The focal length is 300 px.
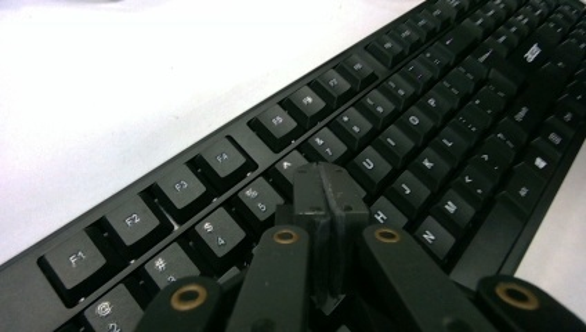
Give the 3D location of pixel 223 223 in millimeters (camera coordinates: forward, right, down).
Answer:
(105, -24, 20)

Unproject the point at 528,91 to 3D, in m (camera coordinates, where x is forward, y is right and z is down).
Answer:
(0.177, 0.140, -0.044)

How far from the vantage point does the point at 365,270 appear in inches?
2.69

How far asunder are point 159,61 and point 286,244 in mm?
141

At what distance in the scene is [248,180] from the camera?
11.7 cm

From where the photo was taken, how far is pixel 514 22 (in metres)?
0.21

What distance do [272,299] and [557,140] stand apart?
0.19 m

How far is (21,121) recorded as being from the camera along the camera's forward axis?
0.437 ft

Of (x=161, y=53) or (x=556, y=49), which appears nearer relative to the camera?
(x=161, y=53)

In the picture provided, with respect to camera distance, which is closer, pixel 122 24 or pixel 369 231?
pixel 369 231

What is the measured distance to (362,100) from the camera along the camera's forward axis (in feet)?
0.47

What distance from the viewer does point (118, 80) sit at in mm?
152

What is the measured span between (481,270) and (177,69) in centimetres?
17.2

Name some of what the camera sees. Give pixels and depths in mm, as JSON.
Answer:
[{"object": "number-row keys", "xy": [259, 201], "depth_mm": 111}]

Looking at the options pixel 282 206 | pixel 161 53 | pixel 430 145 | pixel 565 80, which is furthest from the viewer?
pixel 565 80

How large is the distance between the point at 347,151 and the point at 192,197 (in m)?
0.07

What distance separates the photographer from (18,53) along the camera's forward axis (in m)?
0.15

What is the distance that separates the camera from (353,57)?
6.19 inches
